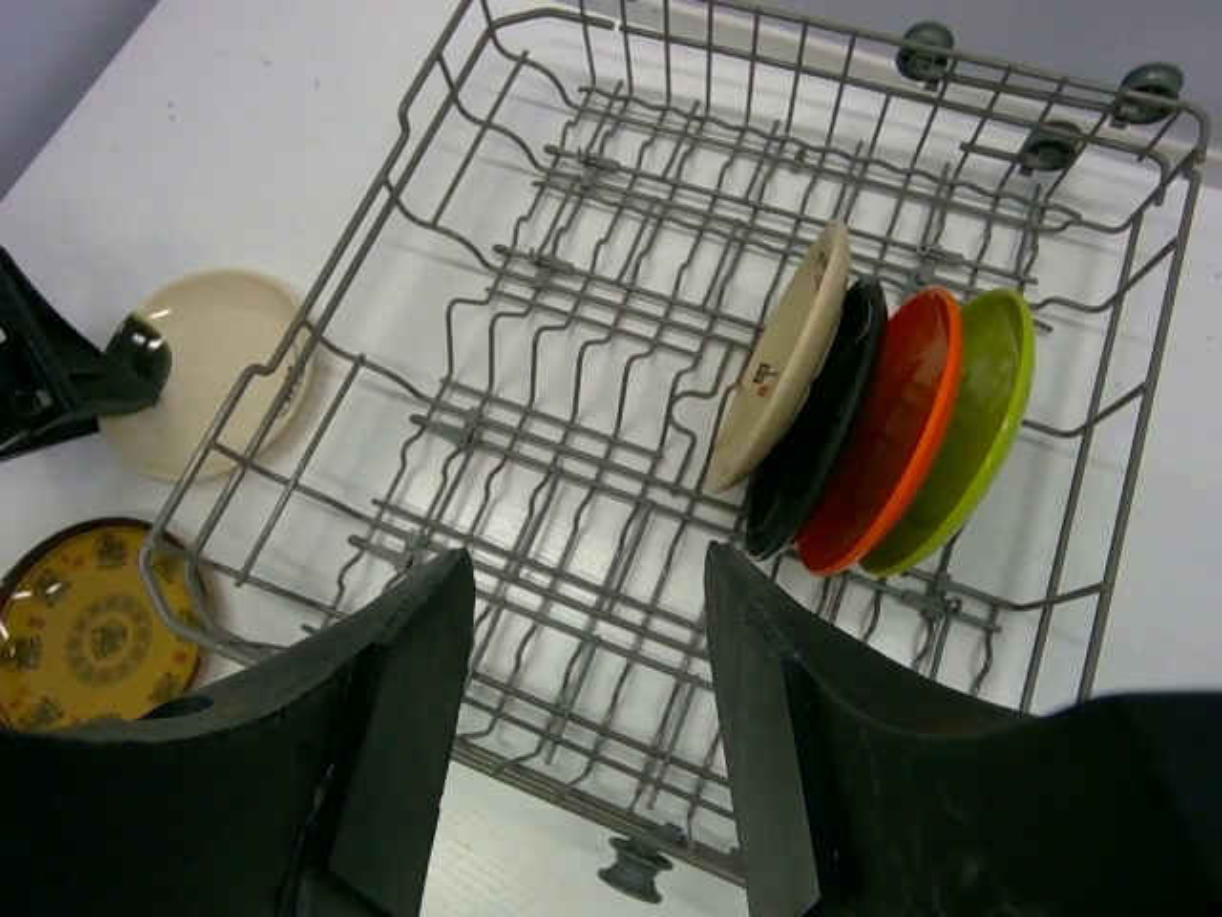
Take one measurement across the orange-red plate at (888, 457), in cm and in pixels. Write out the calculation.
Physical span ≈ 13.3 cm
Edge pixels: (835, 573), (952, 294)
Span in pixels = √((952 − 835)² + (573 − 294)²) = 303 px
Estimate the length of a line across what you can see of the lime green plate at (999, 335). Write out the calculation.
Physical span ≈ 12.8 cm
Edge pixels: (912, 565), (1020, 295)
Span in pixels = √((1020 − 912)² + (565 − 295)²) = 291 px
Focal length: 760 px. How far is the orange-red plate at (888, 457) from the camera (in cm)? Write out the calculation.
Distance = focal length × physical span / span in pixels = 760 × 13.3 / 303 = 33.4 cm
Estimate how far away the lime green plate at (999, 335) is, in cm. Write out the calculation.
Distance = focal length × physical span / span in pixels = 760 × 12.8 / 291 = 33.4 cm
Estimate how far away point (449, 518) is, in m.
0.453
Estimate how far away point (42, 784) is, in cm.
4.2
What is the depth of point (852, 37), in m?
0.428
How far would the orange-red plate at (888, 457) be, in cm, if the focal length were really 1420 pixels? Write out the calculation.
Distance = focal length × physical span / span in pixels = 1420 × 13.3 / 303 = 62.3 cm
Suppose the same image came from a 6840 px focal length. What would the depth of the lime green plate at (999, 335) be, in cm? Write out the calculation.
Distance = focal length × physical span / span in pixels = 6840 × 12.8 / 291 = 300.9 cm
